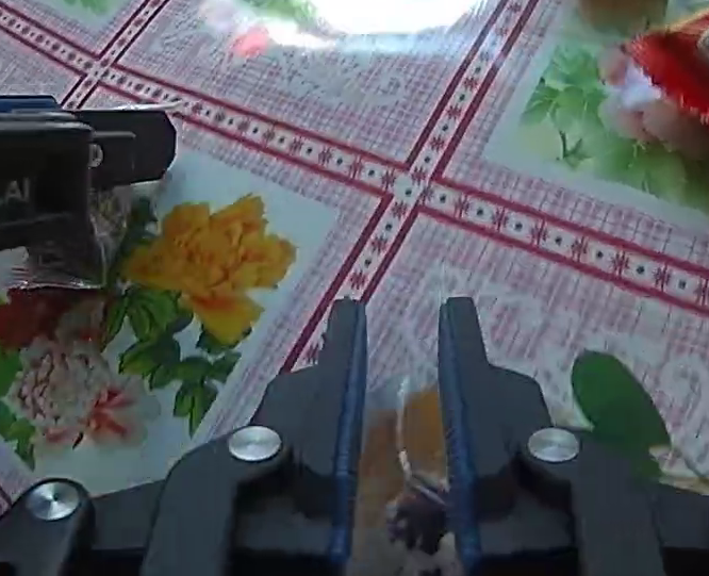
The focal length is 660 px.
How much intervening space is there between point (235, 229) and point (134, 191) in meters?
0.038

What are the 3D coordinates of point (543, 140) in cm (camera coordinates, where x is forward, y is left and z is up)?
(14.3, -4.3, 3.3)

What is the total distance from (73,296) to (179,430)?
52 millimetres

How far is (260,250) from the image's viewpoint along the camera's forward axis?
0.153 m

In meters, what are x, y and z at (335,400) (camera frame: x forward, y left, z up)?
(0.093, 0.003, -0.016)

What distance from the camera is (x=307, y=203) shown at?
15.5 centimetres

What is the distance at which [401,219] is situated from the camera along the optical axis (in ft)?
0.478

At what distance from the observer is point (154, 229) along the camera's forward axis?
0.166 meters

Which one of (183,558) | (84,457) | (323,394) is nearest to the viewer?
(183,558)

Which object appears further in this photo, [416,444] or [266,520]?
[416,444]

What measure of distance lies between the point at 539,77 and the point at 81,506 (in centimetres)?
13.5

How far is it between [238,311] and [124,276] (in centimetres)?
3.7

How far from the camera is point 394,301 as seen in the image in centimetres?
13.9

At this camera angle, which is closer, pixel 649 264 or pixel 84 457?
pixel 649 264

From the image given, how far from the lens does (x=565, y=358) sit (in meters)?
0.123

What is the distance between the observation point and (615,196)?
132 millimetres

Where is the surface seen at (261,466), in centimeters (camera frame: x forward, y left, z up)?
(7.9, 1.1, -2.2)

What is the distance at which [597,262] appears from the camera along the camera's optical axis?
0.128 metres

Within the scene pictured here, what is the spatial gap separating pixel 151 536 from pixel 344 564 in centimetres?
2.2

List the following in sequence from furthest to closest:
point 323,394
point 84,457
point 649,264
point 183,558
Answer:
point 84,457 → point 649,264 → point 323,394 → point 183,558

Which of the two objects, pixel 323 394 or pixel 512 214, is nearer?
pixel 323 394

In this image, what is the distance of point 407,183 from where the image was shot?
0.149m
